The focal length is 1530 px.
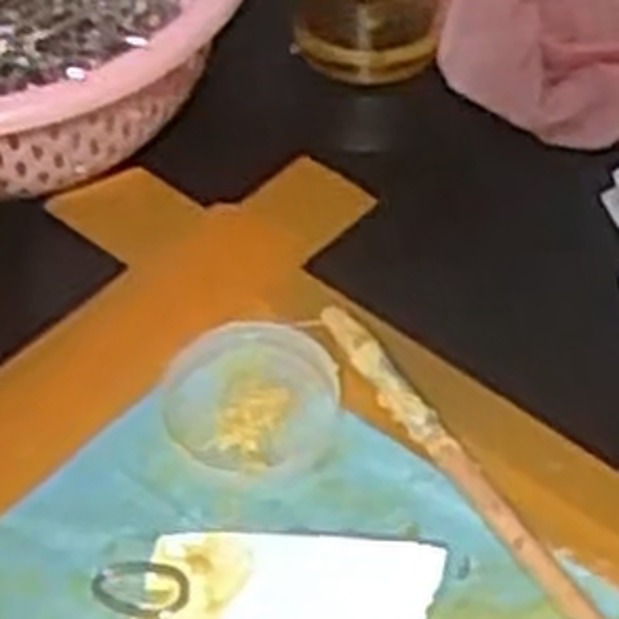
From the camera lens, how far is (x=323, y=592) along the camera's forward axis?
50.2cm

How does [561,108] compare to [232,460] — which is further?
[561,108]

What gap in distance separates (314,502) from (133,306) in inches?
4.25

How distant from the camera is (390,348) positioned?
0.563 m

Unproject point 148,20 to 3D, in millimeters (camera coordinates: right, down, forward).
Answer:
(-70, -125, 670)

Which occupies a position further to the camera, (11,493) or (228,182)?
(228,182)

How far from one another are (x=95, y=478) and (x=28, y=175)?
126 millimetres

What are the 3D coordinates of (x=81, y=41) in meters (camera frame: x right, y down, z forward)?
(-0.097, -0.113, 0.654)

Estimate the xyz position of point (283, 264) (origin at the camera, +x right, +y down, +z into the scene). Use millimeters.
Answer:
(-10, -17, 594)

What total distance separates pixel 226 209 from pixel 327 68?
88 mm

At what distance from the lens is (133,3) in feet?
2.213

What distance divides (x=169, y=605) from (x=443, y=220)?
7.79 inches

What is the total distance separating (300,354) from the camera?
0.557 m

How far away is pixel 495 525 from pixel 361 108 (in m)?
0.209

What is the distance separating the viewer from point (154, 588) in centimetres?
50.8

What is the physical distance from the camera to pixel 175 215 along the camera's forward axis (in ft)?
2.019

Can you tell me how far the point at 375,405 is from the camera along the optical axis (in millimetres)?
548

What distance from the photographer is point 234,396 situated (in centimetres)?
55.2

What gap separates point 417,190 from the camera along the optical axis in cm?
62.0

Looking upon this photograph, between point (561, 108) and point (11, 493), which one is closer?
point (11, 493)

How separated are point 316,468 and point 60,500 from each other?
3.55 inches
